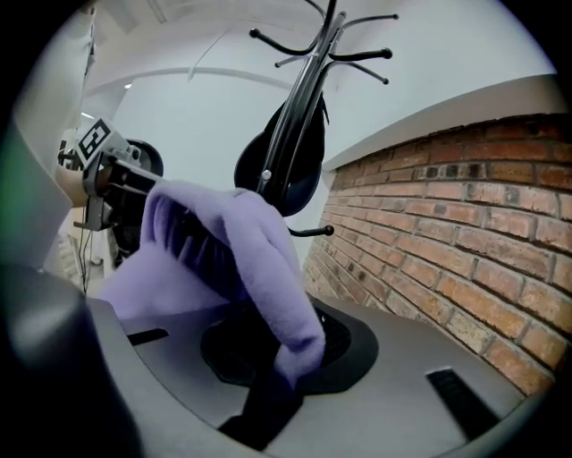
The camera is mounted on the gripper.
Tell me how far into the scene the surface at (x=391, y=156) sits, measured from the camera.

about 45.0 cm

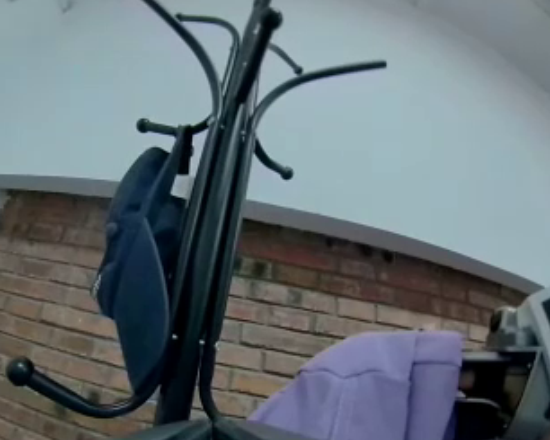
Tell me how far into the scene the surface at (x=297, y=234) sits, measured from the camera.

about 75.8 cm

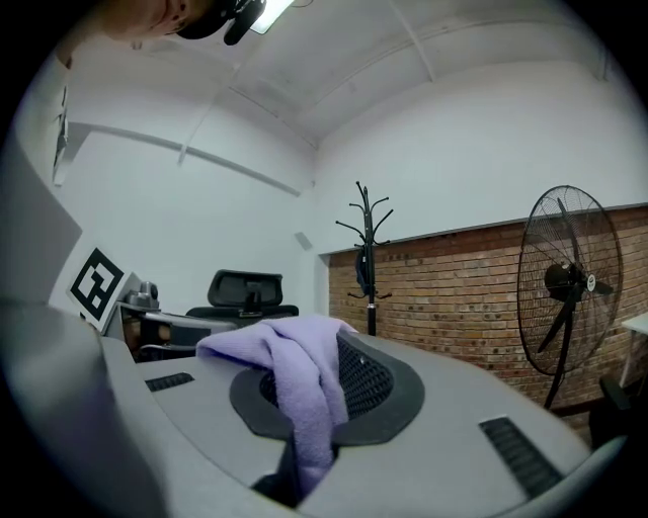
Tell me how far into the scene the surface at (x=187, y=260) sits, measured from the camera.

about 88.2 cm

